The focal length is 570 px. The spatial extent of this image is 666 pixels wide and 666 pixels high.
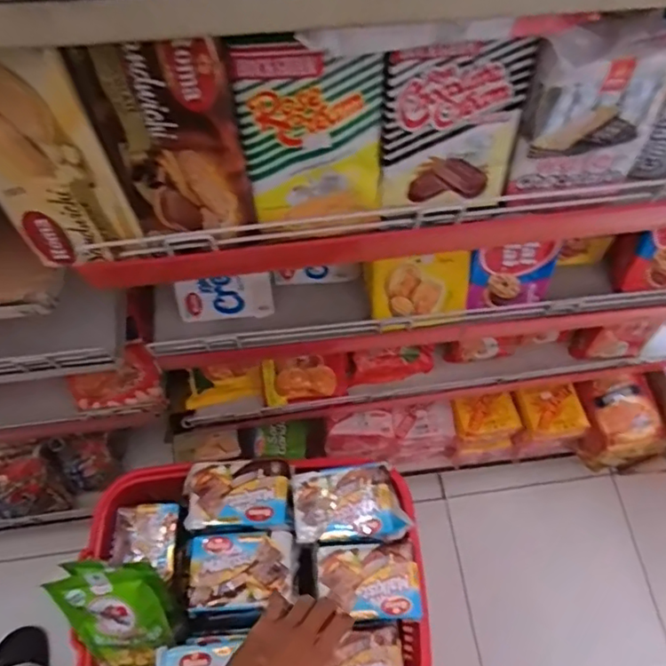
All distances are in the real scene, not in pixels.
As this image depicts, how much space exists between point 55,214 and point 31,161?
2.11 inches

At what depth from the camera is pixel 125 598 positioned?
59.2 cm

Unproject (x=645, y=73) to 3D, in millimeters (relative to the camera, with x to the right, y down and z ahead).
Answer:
(231, -192, 425)

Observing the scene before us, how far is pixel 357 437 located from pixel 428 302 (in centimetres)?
39.0

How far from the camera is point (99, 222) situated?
48.6 cm

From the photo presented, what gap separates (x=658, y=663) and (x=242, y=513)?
1061 millimetres

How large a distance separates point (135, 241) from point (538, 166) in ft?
1.183

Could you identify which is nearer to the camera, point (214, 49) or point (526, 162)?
point (214, 49)

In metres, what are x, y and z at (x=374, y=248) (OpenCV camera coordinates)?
(0.041, -0.084, 0.572)

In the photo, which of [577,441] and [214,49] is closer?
[214,49]

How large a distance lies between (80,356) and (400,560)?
0.467 metres

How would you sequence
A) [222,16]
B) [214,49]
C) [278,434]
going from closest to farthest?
[222,16] → [214,49] → [278,434]

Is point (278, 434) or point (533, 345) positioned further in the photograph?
point (278, 434)

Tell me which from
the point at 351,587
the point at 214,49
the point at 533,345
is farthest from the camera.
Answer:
the point at 533,345

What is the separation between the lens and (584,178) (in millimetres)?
517

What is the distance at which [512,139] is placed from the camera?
0.486m

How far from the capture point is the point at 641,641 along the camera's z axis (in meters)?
1.225

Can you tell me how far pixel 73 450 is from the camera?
3.628 ft

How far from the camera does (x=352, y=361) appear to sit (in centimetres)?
97.5

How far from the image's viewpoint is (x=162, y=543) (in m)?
0.709

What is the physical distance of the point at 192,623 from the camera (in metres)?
0.677

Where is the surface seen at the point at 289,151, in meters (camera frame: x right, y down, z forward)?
(-0.035, -0.146, 0.462)

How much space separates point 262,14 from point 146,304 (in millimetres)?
583
